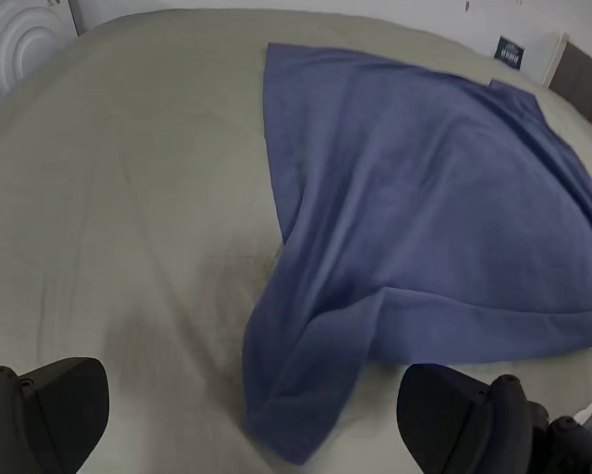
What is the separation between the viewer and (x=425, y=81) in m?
0.34

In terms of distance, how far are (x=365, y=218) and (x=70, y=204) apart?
8.32 inches

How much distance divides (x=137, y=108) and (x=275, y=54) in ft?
0.69

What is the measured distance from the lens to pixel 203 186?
0.571ft

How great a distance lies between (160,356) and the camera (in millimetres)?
111

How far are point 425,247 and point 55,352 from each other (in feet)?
0.75

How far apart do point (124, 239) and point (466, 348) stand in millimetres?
214

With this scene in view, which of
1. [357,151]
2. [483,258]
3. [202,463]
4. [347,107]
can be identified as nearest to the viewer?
[202,463]

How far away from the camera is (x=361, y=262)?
0.15 metres

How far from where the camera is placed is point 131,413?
0.09m

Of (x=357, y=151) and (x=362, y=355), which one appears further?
(x=357, y=151)

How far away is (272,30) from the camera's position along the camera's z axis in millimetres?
420

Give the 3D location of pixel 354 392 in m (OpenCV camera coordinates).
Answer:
(0.029, 0.072, 0.114)

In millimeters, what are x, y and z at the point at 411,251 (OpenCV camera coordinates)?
(73, 9, 163)

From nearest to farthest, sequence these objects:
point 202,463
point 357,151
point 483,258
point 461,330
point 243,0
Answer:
point 202,463 → point 461,330 → point 483,258 → point 357,151 → point 243,0

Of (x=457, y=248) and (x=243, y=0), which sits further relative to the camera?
(x=243, y=0)

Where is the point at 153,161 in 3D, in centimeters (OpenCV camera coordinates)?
(-10.8, -5.9, 18.3)

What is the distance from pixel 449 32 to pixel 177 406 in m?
1.38

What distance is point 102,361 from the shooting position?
4.04 inches

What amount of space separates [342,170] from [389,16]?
3.460 ft

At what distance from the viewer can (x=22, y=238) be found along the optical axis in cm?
13.1

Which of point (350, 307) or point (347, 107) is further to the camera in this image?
point (347, 107)

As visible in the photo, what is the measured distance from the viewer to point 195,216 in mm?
159
